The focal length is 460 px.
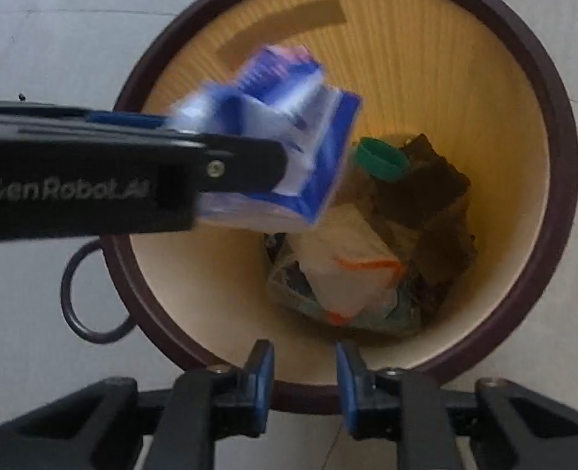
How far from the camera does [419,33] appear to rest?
10.69 inches

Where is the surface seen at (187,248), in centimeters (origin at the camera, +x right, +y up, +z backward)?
(-6.3, -0.8, -28.5)

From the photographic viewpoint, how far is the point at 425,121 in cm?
38.5

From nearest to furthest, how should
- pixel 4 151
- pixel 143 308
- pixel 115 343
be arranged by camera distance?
pixel 4 151
pixel 143 308
pixel 115 343

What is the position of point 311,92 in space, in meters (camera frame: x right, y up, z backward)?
(0.009, 0.059, -0.184)

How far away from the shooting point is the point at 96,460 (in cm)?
6.3

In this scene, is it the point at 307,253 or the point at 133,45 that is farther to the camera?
the point at 133,45

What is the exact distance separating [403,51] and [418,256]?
0.531 feet

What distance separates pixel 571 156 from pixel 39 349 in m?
0.609

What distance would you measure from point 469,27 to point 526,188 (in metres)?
0.098

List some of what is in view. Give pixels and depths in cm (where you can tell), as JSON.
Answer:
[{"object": "green cap", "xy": [381, 159], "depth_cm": 38.4}, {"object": "wrapper", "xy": [297, 115], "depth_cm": 17.5}, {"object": "dark ring", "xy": [80, 295]}, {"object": "orange strip", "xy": [382, 264], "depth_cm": 33.6}, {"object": "bin", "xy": [564, 153], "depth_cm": 18.4}]

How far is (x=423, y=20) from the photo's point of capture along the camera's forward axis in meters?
0.259

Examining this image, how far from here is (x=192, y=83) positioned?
27.9cm

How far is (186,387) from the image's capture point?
0.088 metres

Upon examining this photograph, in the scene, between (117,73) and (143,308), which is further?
(117,73)

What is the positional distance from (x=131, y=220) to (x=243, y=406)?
4.4 centimetres

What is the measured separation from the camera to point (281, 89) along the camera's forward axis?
0.588 ft

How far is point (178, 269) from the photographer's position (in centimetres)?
26.2
